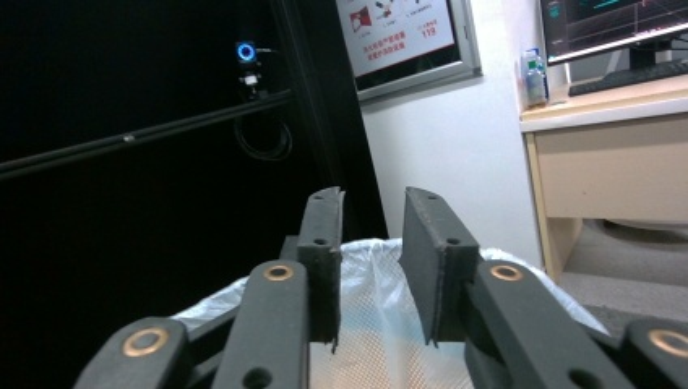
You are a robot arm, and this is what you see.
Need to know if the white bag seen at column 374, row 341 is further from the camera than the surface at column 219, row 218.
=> no
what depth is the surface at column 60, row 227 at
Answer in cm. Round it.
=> It's about 98 centimeters away.
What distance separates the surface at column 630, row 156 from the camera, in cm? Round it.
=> Roughly 113 centimeters from the viewpoint.
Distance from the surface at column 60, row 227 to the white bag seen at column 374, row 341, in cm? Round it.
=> 109 centimeters
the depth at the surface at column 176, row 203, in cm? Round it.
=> It's roughly 121 centimeters from the lens.
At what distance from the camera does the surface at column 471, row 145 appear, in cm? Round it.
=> 143 centimeters, roughly.
